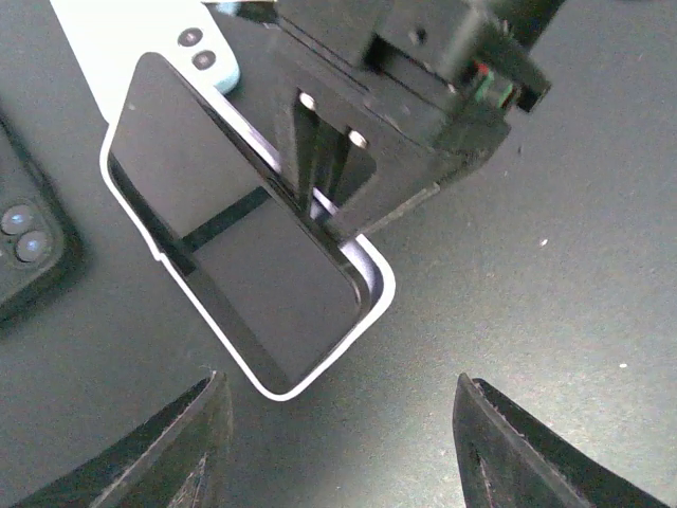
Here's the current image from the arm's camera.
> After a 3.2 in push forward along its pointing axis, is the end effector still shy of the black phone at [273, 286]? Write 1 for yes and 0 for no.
0
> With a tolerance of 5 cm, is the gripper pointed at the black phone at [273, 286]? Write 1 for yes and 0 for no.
1
